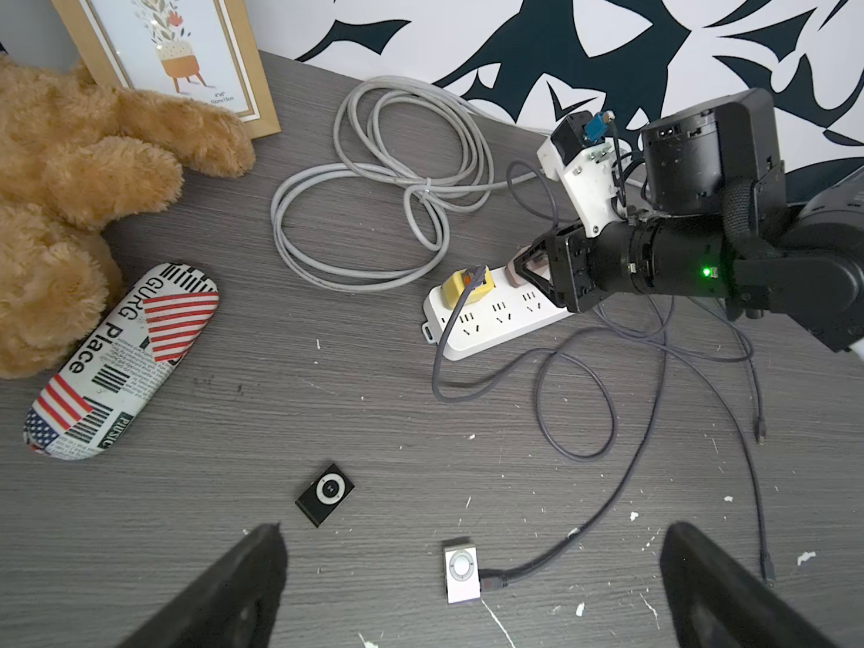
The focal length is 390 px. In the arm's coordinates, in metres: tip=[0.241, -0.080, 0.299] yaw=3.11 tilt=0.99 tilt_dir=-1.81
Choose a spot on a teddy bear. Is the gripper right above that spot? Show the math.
Teddy bear: pixel (26, 232)
Going straight down, the gripper lands at: (367, 550)
Error right in the image ≈ -0.259 m
Error up in the image ≈ 0.182 m
Image right, in the arm's axes = (cos(yaw), sin(yaw)) = (cos(3.11), sin(3.11)) = (-1.000, 0.032)
Image up, in the arm's axes = (-sin(yaw), cos(yaw)) = (-0.032, -1.000)
Move = error right * image right + error up * image up = -0.259 * (-1.000, 0.032) + 0.182 * (-0.032, -1.000) = (0.253, -0.190) m
New position = tip + move = (0.241, -0.080) + (0.253, -0.190) = (0.494, -0.270) m
Length of the move = sqrt(0.253^2 + (-0.190)^2) = 0.316 m
Lined up (within 0.02 m)? 0.316 >= 0.02, so no
